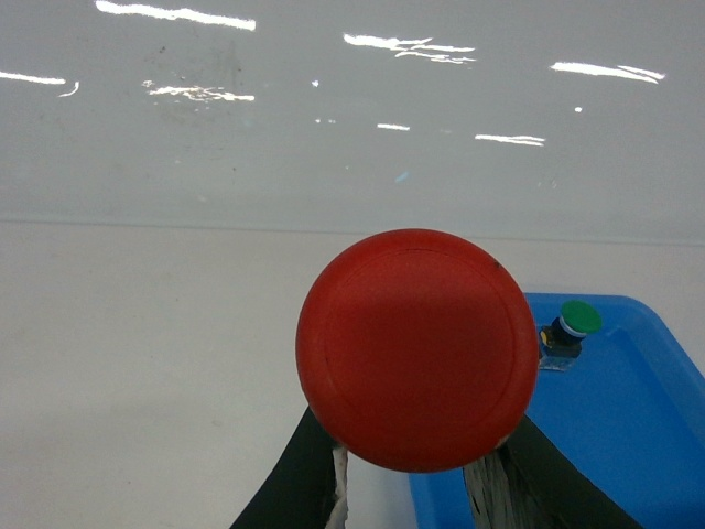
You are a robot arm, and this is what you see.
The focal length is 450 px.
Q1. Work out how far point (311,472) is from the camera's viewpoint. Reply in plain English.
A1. Relative to the camera, point (311,472) sits at a depth of 6.6 centimetres.

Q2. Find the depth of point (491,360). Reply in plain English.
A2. The range from the camera to point (491,360) is 6.6 centimetres.

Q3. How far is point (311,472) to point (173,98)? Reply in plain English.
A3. The direct distance between point (311,472) and point (173,98) works out to 52.7 centimetres.

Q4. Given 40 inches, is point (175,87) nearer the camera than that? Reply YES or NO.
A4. YES

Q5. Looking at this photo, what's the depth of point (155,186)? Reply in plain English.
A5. The distance from the camera to point (155,186) is 53.2 centimetres.

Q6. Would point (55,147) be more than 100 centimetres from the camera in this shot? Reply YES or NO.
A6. NO

